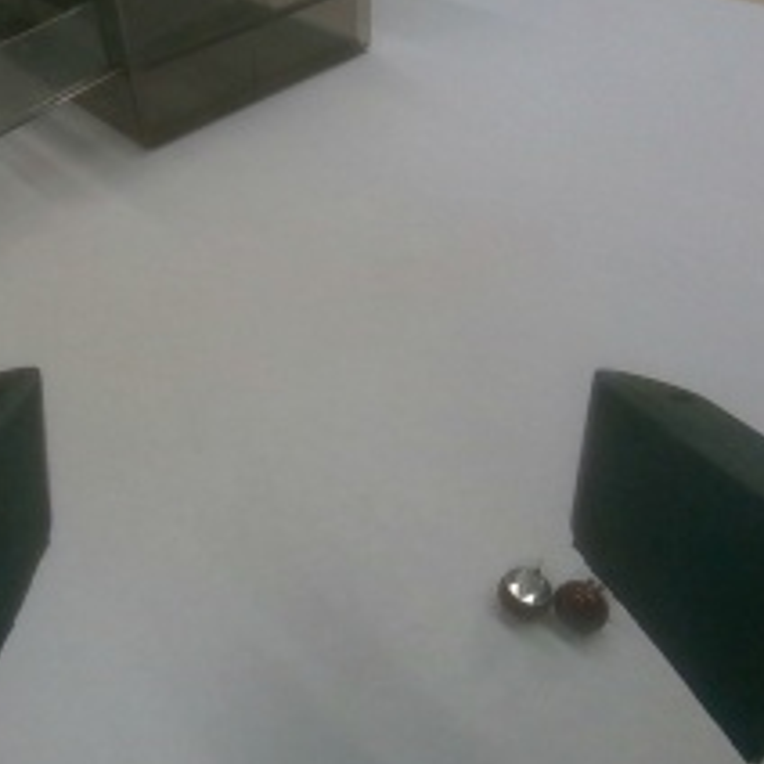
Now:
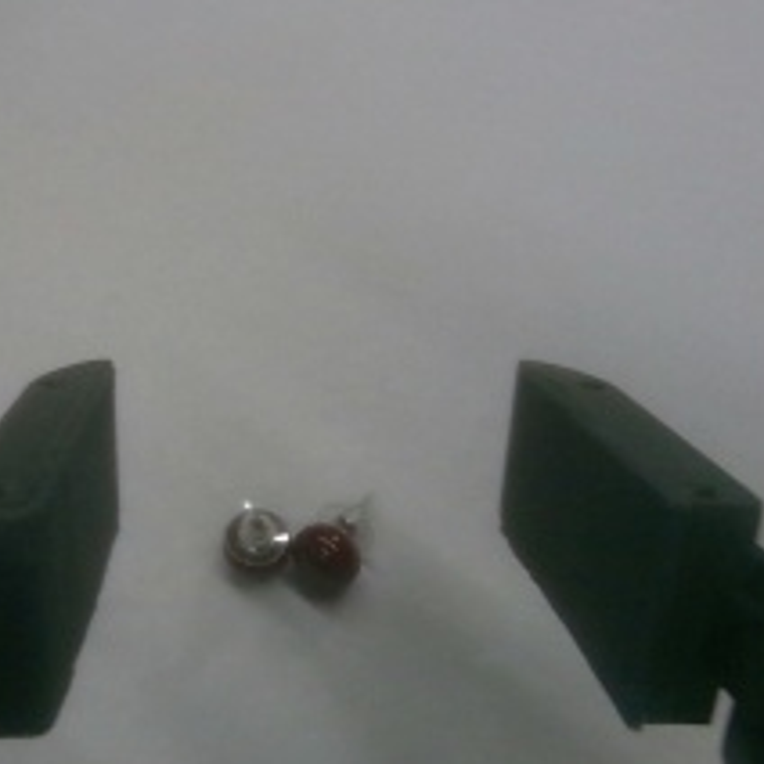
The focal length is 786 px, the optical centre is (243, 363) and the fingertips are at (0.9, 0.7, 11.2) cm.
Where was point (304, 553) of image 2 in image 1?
[564, 601]
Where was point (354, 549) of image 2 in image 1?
[605, 599]
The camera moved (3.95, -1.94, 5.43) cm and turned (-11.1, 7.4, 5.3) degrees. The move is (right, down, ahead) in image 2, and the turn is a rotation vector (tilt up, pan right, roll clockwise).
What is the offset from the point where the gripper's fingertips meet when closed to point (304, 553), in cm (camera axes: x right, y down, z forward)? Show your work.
Same point in image 1: (564, 601)
Lens distortion: small
Without the rotation = (564, 601) rotated by (11.1, -7.4, -5.3) degrees = (454, 412)
Disparity in x = 454 - 304 = 150 px
Pixels from centre = 454 - 243 = 211 px
Depth = (focal length * move right - pixels from centre * move ahead) / disparity = (786 * 3.95 - 211 * 5.43) / 150 = (3104.7 - 1145.73) / 150 = 1958.97 / 150 = 13.1 cm
Right of the camera = (x - centre x) * depth / focal length = (304 - 243) * 13.1 / 786 = 1.0 cm
Down from the camera = (y - centre y) * depth / focal length = (553 - 363) * 13.1 / 786 = 3.2 cm
Offset = (right, down, depth) - fingertips = (1.0, 3.2, 13.1) - (0.9, 0.7, 11.2) = (0.1, 2.5, 1.9) cm
Between the fingers? no
